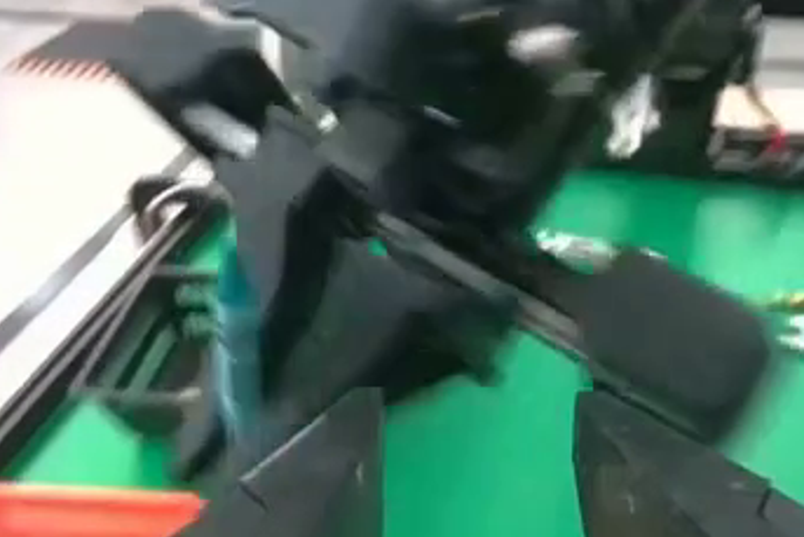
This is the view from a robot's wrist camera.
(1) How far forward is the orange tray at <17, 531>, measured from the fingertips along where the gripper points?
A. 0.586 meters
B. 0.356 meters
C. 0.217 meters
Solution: C
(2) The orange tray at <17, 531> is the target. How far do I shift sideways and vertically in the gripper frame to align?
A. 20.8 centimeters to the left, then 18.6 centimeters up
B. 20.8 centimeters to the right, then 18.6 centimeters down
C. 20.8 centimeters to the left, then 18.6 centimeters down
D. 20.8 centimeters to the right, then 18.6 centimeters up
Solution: C
